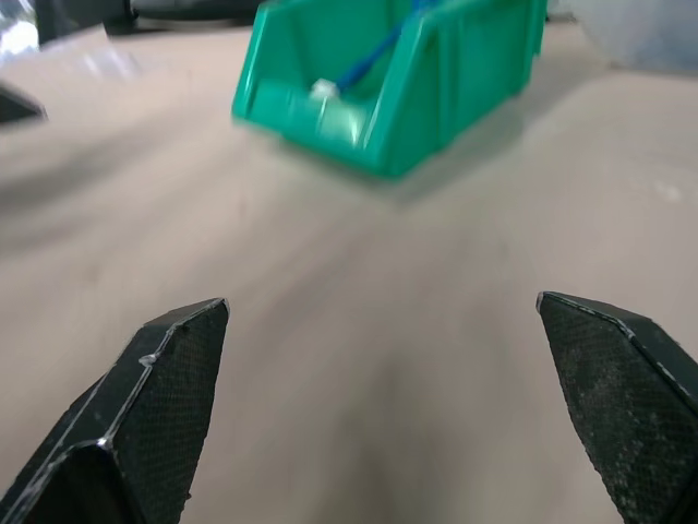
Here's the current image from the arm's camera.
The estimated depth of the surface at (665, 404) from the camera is 6.1 cm.
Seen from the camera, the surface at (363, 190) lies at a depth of 22.7 cm.
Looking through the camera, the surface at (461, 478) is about 11.0 cm away.
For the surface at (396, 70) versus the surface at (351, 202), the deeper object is the surface at (351, 202).
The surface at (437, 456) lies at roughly 11.6 cm from the camera.
